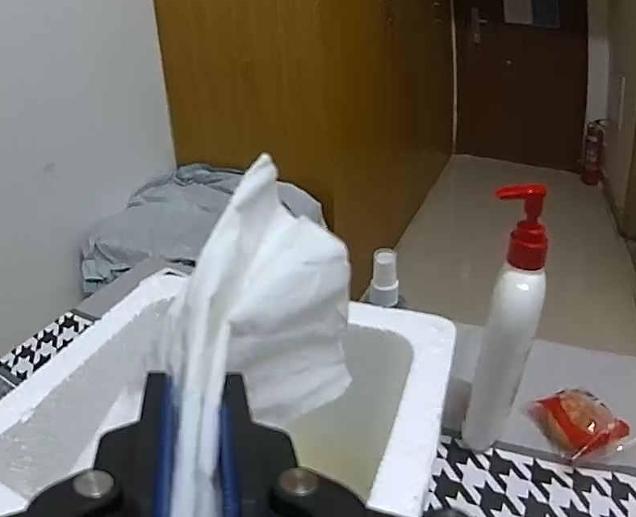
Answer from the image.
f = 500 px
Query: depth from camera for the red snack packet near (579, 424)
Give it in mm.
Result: around 342 millimetres
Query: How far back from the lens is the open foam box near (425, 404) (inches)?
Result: around 7.2 inches
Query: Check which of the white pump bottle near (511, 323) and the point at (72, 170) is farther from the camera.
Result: the point at (72, 170)
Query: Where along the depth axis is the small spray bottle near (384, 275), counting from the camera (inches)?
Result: around 14.7 inches
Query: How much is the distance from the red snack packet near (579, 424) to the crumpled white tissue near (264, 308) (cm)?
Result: around 33.9 centimetres
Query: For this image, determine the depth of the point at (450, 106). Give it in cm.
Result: around 344.9 centimetres
